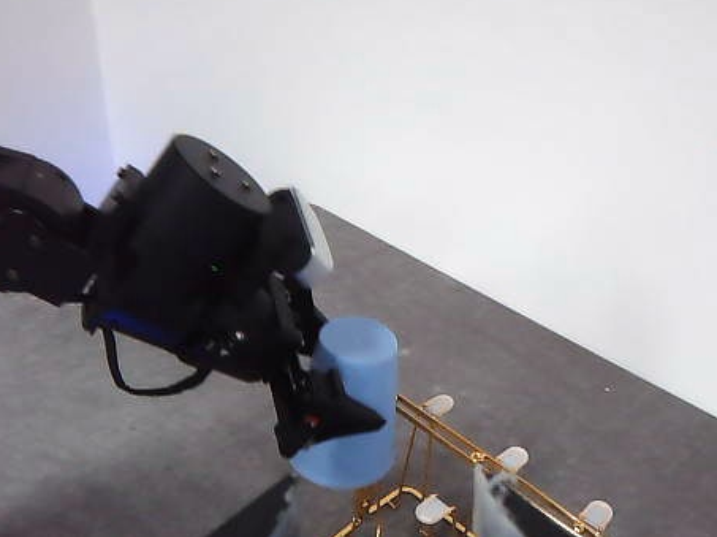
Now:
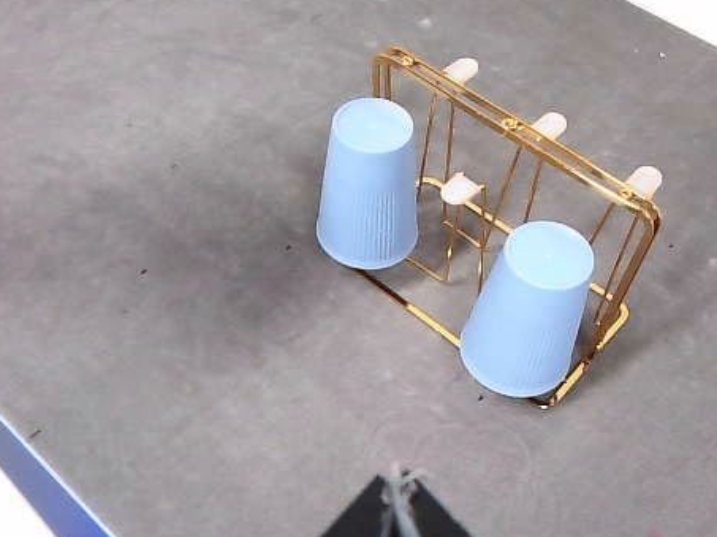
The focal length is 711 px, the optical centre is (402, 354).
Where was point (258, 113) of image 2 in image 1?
[252, 422]
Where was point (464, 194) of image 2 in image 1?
[436, 514]
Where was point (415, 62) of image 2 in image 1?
[399, 398]
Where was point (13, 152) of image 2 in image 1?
[20, 449]
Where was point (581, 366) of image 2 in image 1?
out of view
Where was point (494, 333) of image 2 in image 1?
out of view
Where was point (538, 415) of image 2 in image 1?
out of view
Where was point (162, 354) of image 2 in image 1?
out of view
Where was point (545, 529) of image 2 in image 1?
out of view
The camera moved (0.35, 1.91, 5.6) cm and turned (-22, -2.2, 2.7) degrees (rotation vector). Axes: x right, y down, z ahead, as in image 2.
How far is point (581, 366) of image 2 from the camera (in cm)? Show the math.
Same point in image 1: out of view, so can't triangulate
Depth by eye ≈ 56.5 cm
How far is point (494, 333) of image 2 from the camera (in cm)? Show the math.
Same point in image 1: out of view, so can't triangulate
Depth by eye ≈ 47.7 cm
